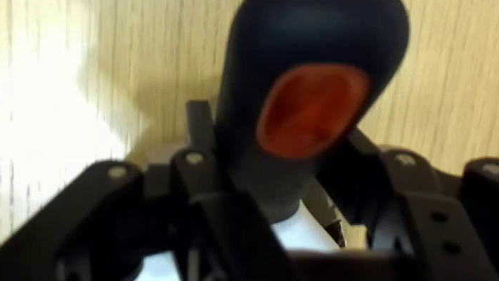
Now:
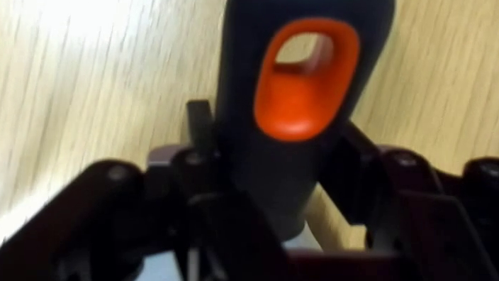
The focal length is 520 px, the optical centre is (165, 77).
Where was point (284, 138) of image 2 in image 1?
moved
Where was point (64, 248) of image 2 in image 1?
on the gripper
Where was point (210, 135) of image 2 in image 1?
on the gripper
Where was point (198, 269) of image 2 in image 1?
on the gripper
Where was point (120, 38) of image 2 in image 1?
out of view
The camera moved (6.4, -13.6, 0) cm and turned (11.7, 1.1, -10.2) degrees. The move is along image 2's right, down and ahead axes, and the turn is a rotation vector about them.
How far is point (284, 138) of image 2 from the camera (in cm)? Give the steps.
Match in image 1: it moved, so can't triangulate
Depth ≈ 12.5 cm
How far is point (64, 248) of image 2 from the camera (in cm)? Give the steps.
Match in image 1: it moves with the camera, so can't triangulate
Depth ≈ 9.4 cm
